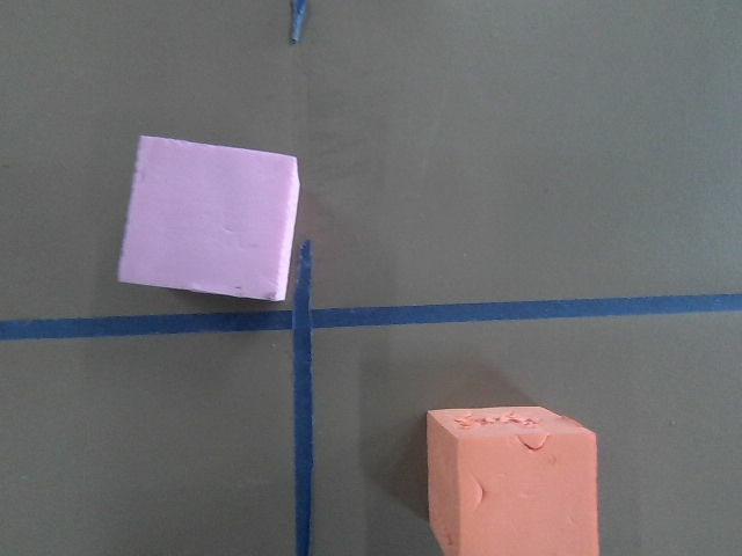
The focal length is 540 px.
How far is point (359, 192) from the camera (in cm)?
28.1
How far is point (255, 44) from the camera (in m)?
0.278
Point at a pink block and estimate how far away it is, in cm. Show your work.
Position in the image: (212, 209)
Edge pixels: (129, 208), (292, 229)
Apparent size = √((292 − 129)² + (229 − 208)²) = 164 px
Actual size ≈ 6.4 cm
Depth = focal length × actual size ÷ apparent size = 540 × 6.4 ÷ 164 = 21.1 cm
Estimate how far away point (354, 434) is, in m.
0.277
